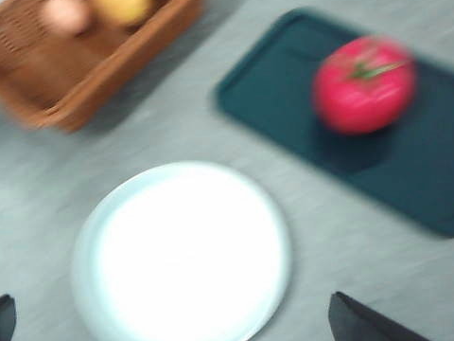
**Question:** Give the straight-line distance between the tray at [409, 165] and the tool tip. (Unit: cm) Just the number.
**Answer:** 33.5

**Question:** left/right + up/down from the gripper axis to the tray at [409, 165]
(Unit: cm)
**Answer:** 20.9 right, 3.3 down

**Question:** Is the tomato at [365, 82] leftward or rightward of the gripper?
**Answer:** right

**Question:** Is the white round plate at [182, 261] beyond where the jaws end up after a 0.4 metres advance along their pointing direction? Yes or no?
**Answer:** No.

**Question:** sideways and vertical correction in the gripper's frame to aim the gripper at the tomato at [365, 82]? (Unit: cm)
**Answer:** 15.9 right, 3.8 up

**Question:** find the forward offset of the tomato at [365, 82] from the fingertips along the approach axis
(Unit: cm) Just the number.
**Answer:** 26.0

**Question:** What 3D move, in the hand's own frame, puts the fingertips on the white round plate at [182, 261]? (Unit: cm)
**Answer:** 0.9 right, 11.5 down, 23.5 forward

